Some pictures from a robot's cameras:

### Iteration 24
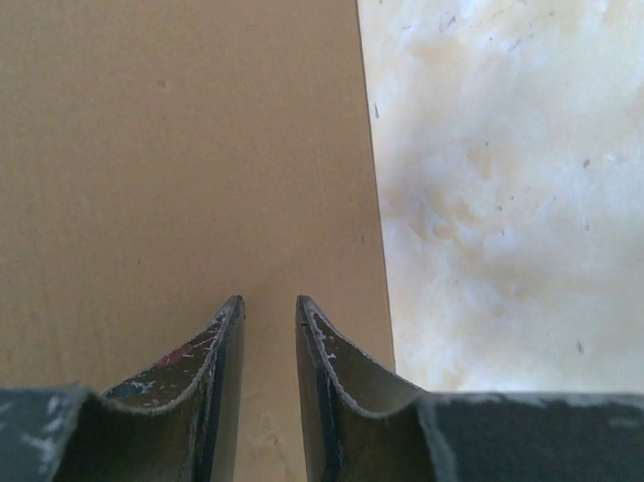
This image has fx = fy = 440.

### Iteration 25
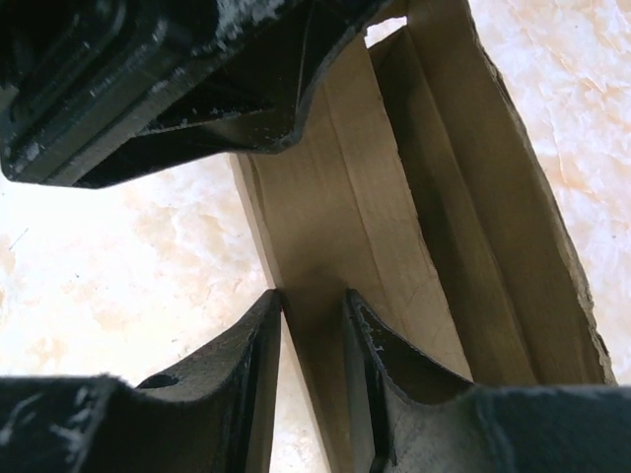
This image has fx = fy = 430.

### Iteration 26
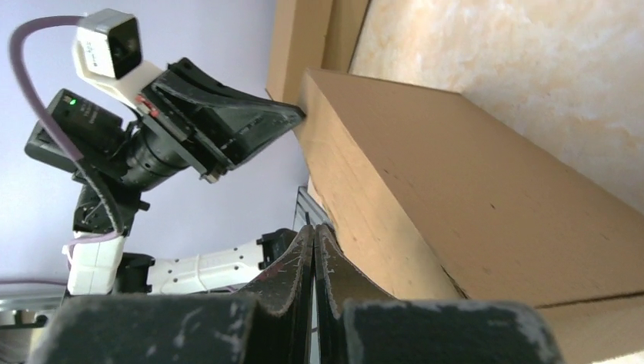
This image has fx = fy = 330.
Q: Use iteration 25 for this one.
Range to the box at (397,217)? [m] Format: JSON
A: {"answer_m": 0.16}

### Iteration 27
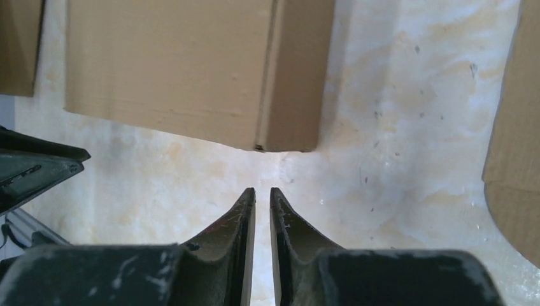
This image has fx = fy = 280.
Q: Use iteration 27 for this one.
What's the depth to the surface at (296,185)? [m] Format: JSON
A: {"answer_m": 0.20}
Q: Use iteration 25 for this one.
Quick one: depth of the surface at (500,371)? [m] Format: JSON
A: {"answer_m": 0.15}
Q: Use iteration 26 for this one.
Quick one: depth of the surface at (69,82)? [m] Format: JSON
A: {"answer_m": 0.66}
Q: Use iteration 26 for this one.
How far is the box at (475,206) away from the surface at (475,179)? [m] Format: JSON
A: {"answer_m": 0.03}
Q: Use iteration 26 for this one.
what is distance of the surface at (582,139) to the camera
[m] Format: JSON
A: {"answer_m": 0.25}
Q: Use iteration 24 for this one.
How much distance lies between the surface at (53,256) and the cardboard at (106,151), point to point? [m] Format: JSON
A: {"answer_m": 0.04}
